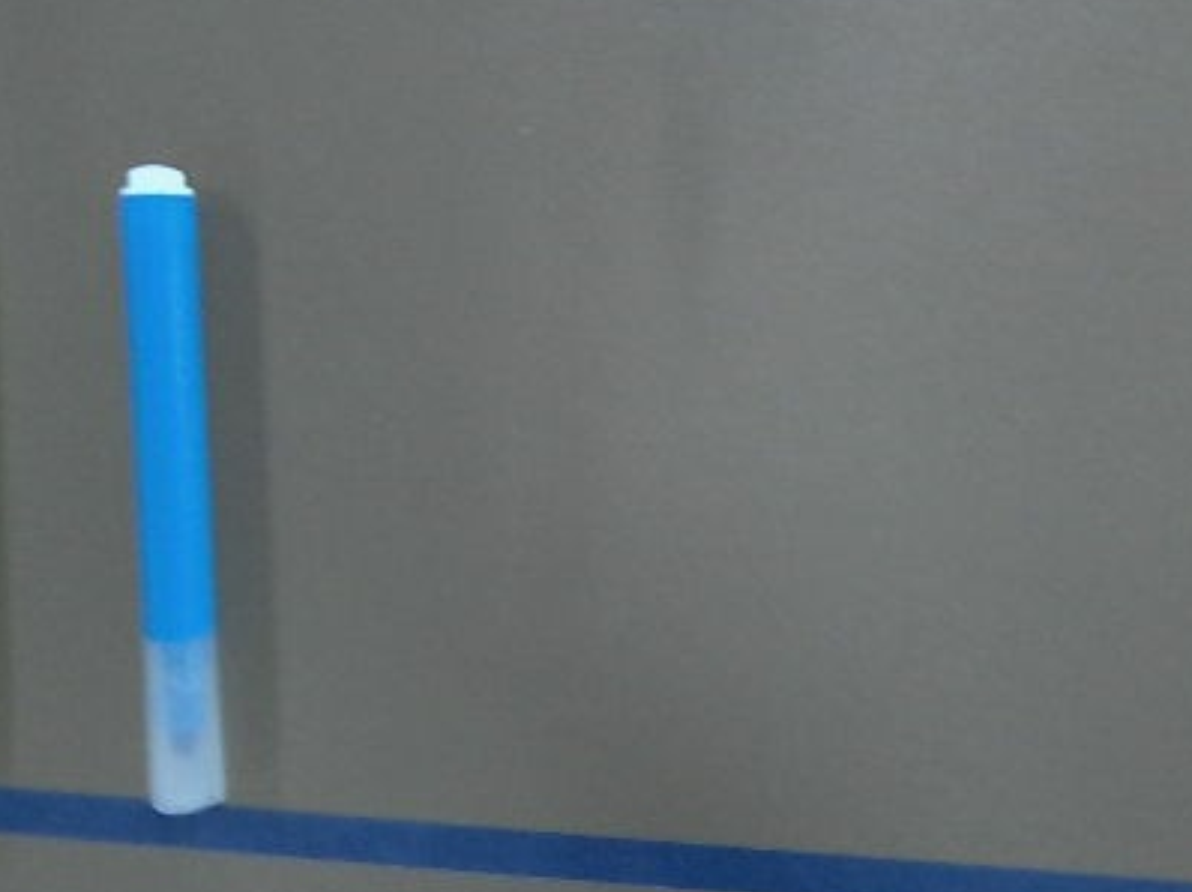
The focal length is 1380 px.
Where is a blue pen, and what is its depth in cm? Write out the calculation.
Location: (157, 202)
Edges: (156, 165), (188, 814)
Size in pixels = √((188 - 156)² + (814 - 165)²) = 650 px
Actual size ≈ 13.9 cm
Depth = focal length · actual size / size in pixels = 1380 · 13.9 / 650 = 29.5 cm
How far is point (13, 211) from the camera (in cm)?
30.3
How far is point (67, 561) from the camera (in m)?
0.30
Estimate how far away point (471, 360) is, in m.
0.30
